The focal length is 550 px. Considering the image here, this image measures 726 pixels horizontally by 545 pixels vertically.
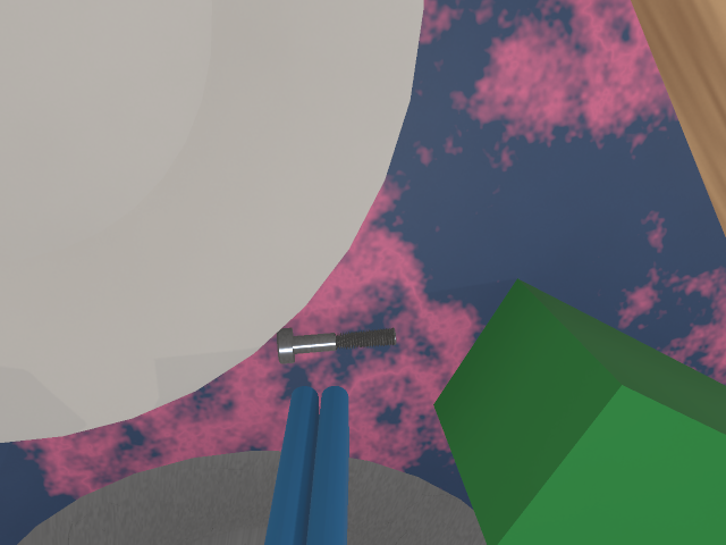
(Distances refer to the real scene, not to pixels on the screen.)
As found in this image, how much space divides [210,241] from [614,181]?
12.7 cm

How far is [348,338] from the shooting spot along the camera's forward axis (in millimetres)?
178

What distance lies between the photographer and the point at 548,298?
0.591 ft

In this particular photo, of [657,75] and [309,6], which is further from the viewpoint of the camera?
[657,75]

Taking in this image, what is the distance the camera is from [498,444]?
6.10 inches

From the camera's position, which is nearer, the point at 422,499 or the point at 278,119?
the point at 278,119

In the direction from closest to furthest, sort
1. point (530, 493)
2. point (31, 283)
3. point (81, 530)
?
point (530, 493)
point (31, 283)
point (81, 530)

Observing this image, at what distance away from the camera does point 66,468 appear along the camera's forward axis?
19.2cm

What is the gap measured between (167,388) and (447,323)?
0.09 metres

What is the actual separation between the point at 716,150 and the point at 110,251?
0.19 metres

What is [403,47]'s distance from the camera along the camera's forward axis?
136mm

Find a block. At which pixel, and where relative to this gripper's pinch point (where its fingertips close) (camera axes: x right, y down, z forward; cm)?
(583, 433), offset (6.2, 0.1, -0.9)

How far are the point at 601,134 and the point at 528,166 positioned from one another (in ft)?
0.08

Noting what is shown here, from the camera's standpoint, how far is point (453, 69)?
157mm

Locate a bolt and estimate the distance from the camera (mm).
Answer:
(328, 342), 176 mm

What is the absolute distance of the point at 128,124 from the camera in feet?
0.49

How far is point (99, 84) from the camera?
145mm

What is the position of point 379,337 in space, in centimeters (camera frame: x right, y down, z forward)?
(0.5, 2.1, 17.8)

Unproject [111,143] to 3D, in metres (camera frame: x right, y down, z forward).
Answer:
(-0.069, -0.035, 0.151)
